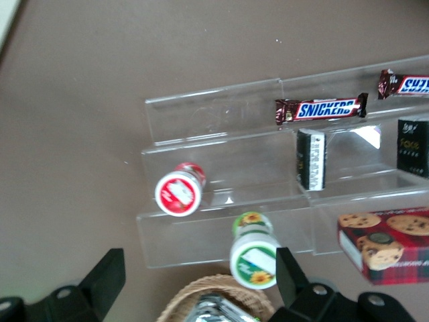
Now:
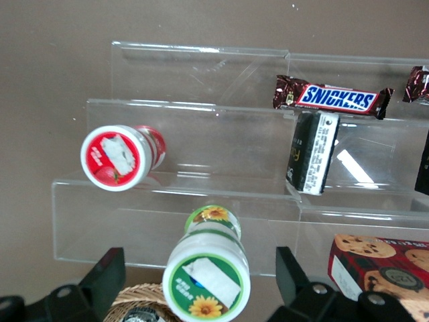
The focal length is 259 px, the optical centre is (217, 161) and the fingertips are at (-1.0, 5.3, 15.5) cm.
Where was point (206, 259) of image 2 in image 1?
[254, 249]
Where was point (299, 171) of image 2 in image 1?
[304, 176]
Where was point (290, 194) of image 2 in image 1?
[301, 192]
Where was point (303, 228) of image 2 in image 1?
[318, 213]
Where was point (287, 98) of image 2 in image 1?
[287, 116]
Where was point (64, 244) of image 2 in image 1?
[152, 257]
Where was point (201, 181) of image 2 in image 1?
[235, 195]
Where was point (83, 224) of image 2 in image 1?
[163, 241]
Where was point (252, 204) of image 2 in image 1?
[276, 205]
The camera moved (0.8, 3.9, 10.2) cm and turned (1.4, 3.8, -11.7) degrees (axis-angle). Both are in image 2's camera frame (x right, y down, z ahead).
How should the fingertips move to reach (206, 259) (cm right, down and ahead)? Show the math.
Match in image 1: (254, 249)
Lens distortion: small
Corrected for the turn = (254, 249) rotated by (-1.4, -3.8, 11.7) degrees = (218, 260)
Disparity in x = 218 - 206 = 12 px
Pixels from centre = 218 - 217 = 1 px
Depth = (focal length · move right - pixels from centre · move ahead) / disparity = (259 · 0.8 - 1 · 10.2) / 12 = (207.2 - 10.2) / 12 = 197 / 12 = 16.4 cm
Right of the camera = (x - centre x) · depth / focal length = (206 - 217) · 16.4 / 259 = -0.7 cm
Down from the camera = (y - centre y) · depth / focal length = (259 - 161) · 16.4 / 259 = 6.2 cm
From the fingertips = (right, down, depth) - fingertips = (-0.7, 6.2, 16.4) - (-1.0, 5.3, 15.5) = (0.3, 0.9, 0.9) cm
Between the fingers? maybe
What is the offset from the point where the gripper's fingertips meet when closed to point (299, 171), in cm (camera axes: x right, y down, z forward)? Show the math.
Match in image 1: (304, 176)
Lens distortion: small
Corrected for the turn = (304, 176) rotated by (-1.4, -3.8, 11.7) degrees = (280, 197)
Disparity in y = 197 - 171 = 26 px
Pixels from centre = 197 - 161 = 36 px
Depth = (focal length · move down - pixels from centre · move ahead) / disparity = (259 · 3.9 - 36 · 10.2) / 26 = (1010.1 - 367.2) / 26 = 642.9 / 26 = 24.7 cm
Right of the camera = (x - centre x) · depth / focal length = (299 - 217) · 24.7 / 259 = 7.8 cm
Down from the camera = (y - centre y) · depth / focal length = (171 - 161) · 24.7 / 259 = 1.0 cm
From the fingertips = (right, down, depth) - fingertips = (7.8, 1.0, 24.7) - (-1.0, 5.3, 15.5) = (8.8, -4.3, 9.2) cm
Between the fingers? no
